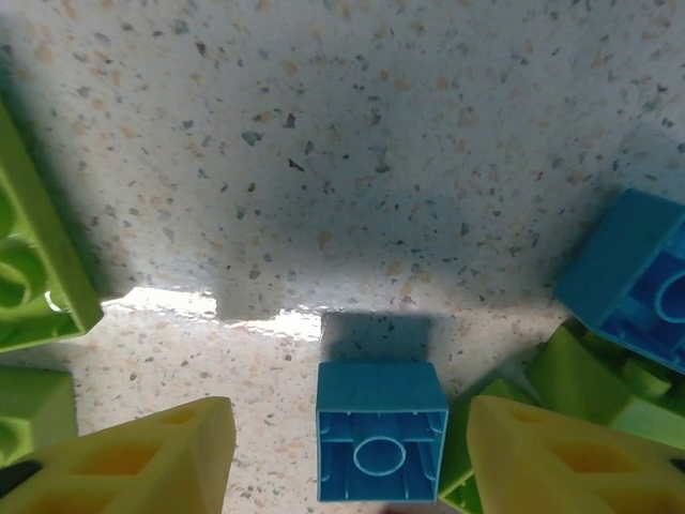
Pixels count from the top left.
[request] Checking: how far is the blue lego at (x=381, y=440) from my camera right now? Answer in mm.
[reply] About 114 mm.
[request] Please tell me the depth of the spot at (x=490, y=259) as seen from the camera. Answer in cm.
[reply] About 11.1 cm.
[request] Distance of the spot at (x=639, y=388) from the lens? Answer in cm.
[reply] About 9.4 cm.
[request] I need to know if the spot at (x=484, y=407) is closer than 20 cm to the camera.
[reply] Yes.
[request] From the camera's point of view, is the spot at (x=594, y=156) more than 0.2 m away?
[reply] No.
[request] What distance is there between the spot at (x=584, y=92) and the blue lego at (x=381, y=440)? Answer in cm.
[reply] About 10.1 cm.
